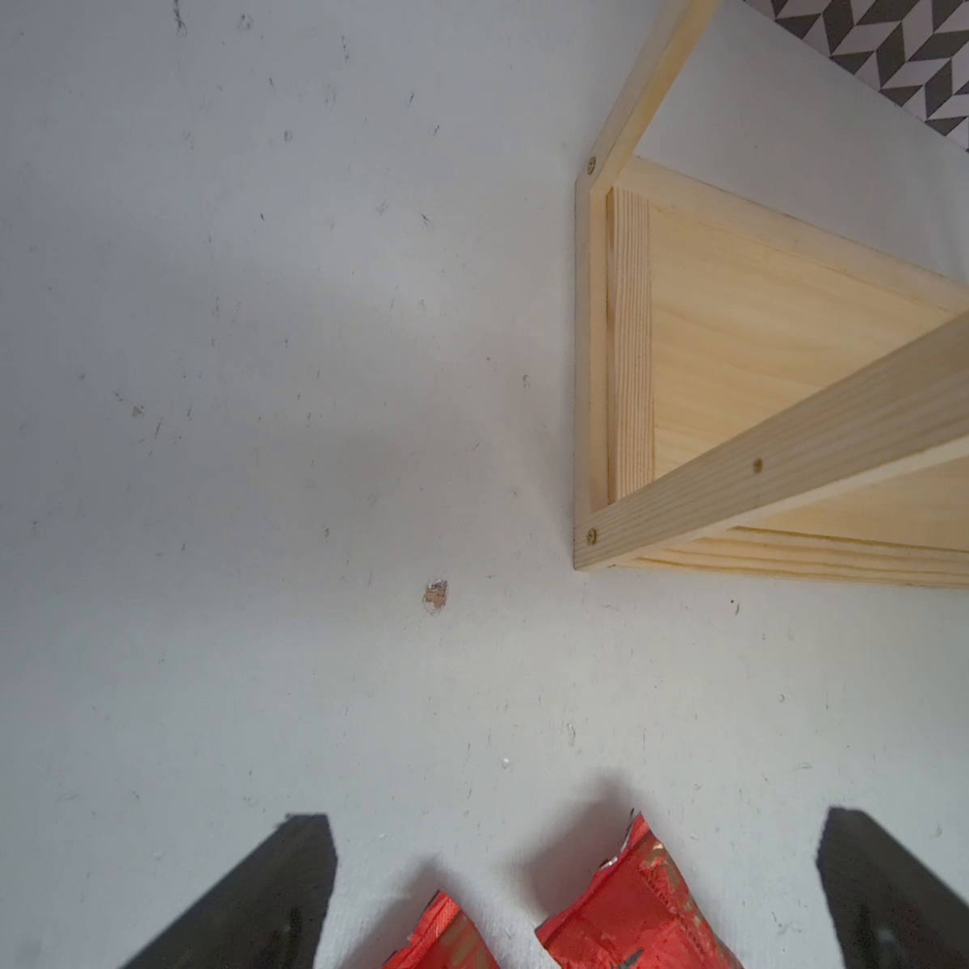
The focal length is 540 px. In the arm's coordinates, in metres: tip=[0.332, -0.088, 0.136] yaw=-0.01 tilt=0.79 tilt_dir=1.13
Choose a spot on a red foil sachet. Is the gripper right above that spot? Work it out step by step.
Red foil sachet: at (636, 920)
Where the gripper would land: (425, 737)
Error right in the picture ≈ 0.076 m
Error up in the picture ≈ -0.061 m
Picture right, in the arm's axes = (cos(yaw), sin(yaw)) = (cos(-0.01), sin(-0.01)) = (1.000, -0.010)
Picture up, in the arm's axes = (-sin(yaw), cos(yaw)) = (0.010, 1.000)
Move = error right × picture right + error up × picture up = 0.076 × (1.000, -0.010) + (-0.061) × (0.010, 1.000) = (0.075, -0.062) m
New position = tip + move = (0.332, -0.088) + (0.075, -0.062) = (0.407, -0.150) m
Distance to move = √(0.075² + (-0.062)²) = 0.097 m
Lined up (within 0.02 m)? 0.097 ≥ 0.02, so no
